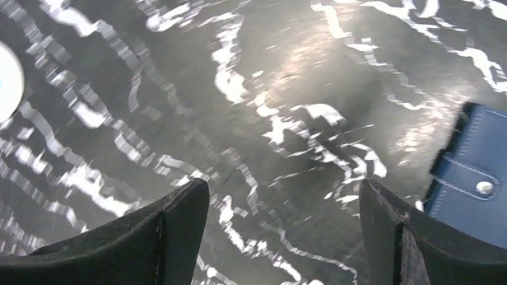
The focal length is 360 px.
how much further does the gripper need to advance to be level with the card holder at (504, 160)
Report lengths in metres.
0.065 m
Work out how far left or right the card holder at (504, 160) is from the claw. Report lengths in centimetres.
14.9 cm to the right
